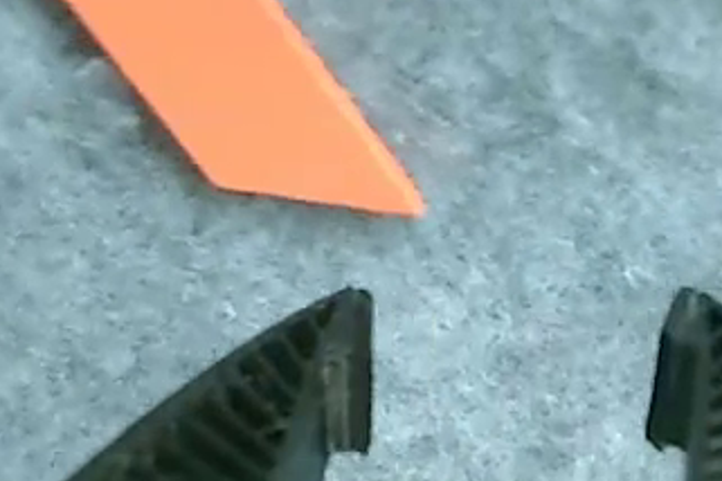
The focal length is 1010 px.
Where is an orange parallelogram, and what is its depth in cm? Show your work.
Position in the image: (217, 66)
Endpoints: (157, 121), (289, 15)
Size in the image = sqrt((289 - 157)^2 + (121 - 15)^2) = 169 px
Physical size: about 2.6 cm
Distance = focal length * physical size / size in the image = 1010 * 2.6 / 169 = 15.5 cm
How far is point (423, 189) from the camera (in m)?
0.171
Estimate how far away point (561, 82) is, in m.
0.169
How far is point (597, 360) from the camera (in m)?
0.181
